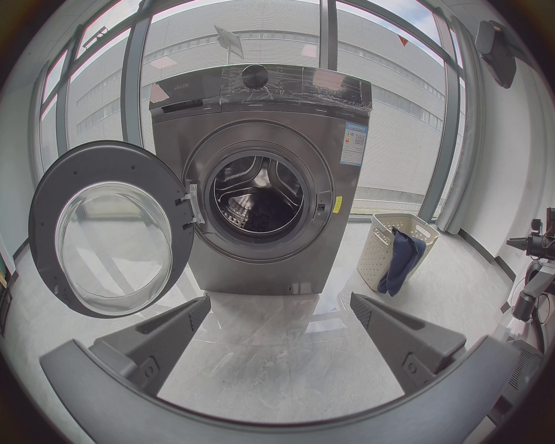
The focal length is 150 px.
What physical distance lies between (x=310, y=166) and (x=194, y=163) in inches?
12.42

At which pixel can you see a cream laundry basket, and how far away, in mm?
(384, 242), 584 mm

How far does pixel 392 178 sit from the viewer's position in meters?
1.203

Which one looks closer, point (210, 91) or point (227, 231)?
point (210, 91)

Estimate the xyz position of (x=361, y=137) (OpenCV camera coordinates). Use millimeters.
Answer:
(221, -221, 330)

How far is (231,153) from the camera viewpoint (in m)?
0.352

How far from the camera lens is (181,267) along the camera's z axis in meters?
0.407

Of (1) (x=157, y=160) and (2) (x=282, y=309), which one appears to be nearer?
(1) (x=157, y=160)

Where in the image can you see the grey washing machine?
(265, 190)

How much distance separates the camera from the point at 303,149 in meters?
0.354

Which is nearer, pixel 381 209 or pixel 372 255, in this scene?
pixel 372 255

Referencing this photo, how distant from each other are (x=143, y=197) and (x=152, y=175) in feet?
0.176

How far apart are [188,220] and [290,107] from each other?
1.299 ft

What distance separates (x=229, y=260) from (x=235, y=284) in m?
0.154

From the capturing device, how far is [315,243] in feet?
1.642

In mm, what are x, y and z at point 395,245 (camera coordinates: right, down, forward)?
(465, 95, 496)

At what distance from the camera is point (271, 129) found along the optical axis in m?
0.328

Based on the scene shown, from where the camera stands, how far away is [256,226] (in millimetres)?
604

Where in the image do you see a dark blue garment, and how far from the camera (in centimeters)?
(401, 261), 48.3 centimeters

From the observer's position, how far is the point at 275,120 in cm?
31.3
